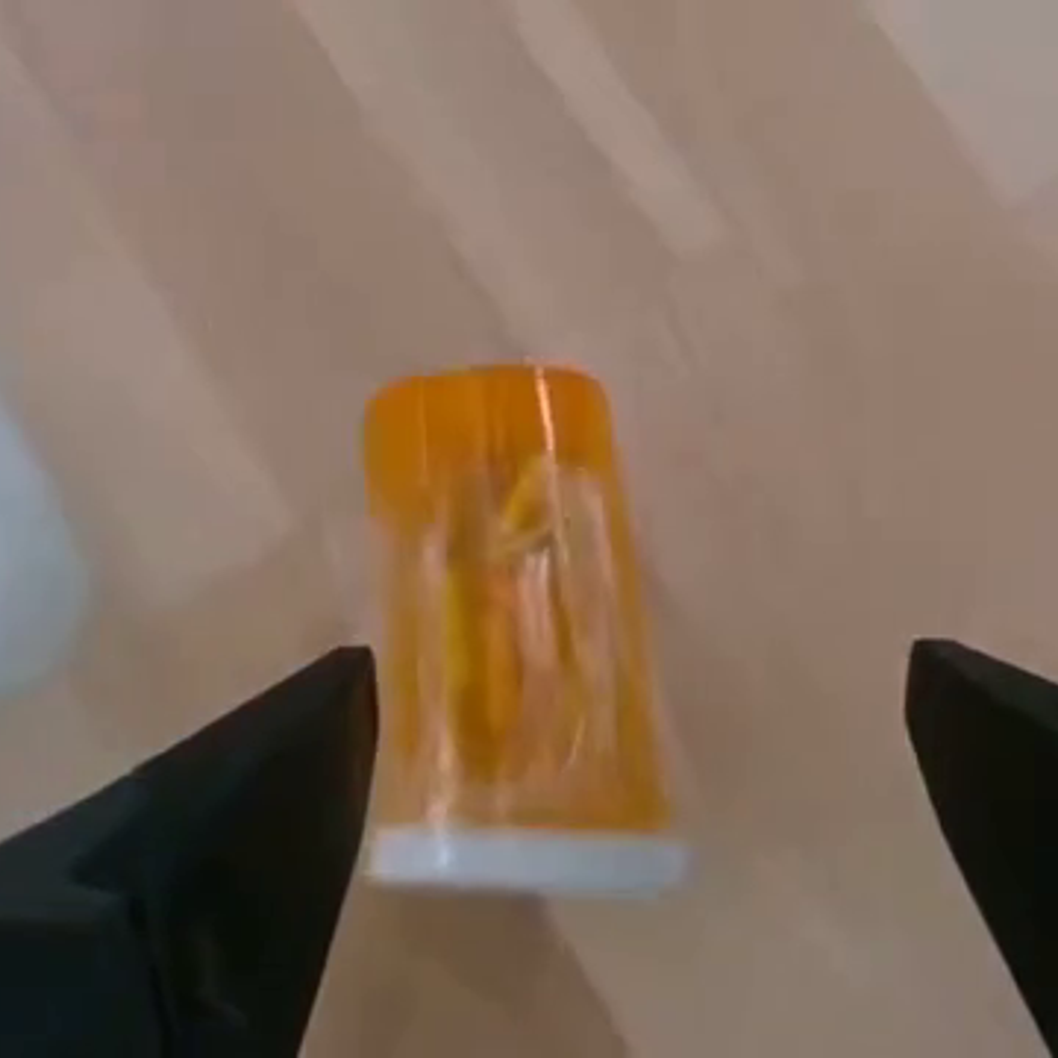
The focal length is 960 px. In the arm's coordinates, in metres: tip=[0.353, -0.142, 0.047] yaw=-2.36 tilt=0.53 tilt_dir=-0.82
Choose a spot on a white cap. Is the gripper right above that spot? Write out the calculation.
White cap: pixel (518, 862)
Spot straight below the gripper: (638, 696)
Gap right in the image ≈ -0.015 m
Gap up in the image ≈ -0.021 m
Image right, in the arm's axes = (cos(yaw), sin(yaw)) = (cos(-2.36), sin(-2.36)) = (-0.710, -0.704)
Image up, in the arm's axes = (-sin(yaw), cos(yaw)) = (0.704, -0.710)
Move = gap right · image right + gap up · image up = -0.015 · (-0.710, -0.704) + (-0.021) · (0.704, -0.710) = (-0.004, 0.025) m
Target = tip + move = (0.353, -0.142) + (-0.004, 0.025) = (0.349, -0.117) m
Distance to move = √((-0.004)² + 0.025²) = 0.025 m
Lined up (within 0.02 m)? 0.025 ≥ 0.02, so no
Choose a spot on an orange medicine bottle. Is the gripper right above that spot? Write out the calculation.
Orange medicine bottle: pixel (504, 624)
Spot straight below the gripper: (638, 696)
Gap right in the image ≈ -0.018 m
Gap up in the image ≈ 0.009 m
Image right, in the arm's axes = (cos(yaw), sin(yaw)) = (cos(-2.36), sin(-2.36)) = (-0.710, -0.704)
Image up, in the arm's axes = (-sin(yaw), cos(yaw)) = (0.704, -0.710)
Move = gap right · image right + gap up · image up = -0.018 · (-0.710, -0.704) + 0.009 · (0.704, -0.710) = (0.019, 0.006) m
Target = tip + move = (0.353, -0.142) + (0.019, 0.006) = (0.372, -0.136) m
Distance to move = √(0.019² + 0.006²) = 0.01992 m
Lined up (within 0.02 m)? 0.01992 < 0.02, so yes
